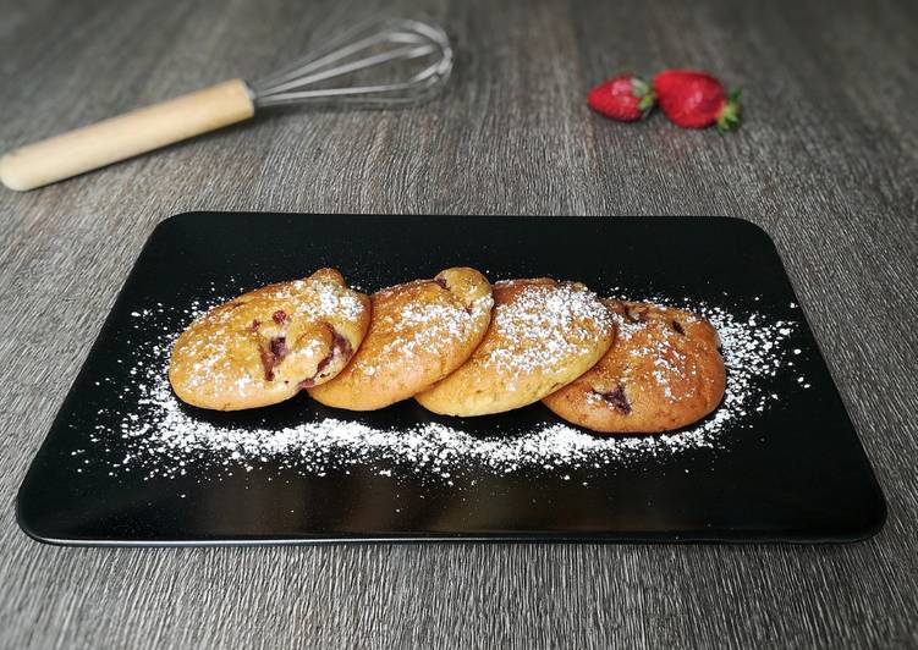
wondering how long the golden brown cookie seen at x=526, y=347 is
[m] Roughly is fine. 0.07 meters
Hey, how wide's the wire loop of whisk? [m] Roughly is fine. 0.04 meters
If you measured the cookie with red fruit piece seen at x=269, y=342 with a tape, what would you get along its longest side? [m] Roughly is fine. 0.08 meters
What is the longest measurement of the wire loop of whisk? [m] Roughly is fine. 0.12 meters
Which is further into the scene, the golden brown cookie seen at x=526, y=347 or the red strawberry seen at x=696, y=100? the red strawberry
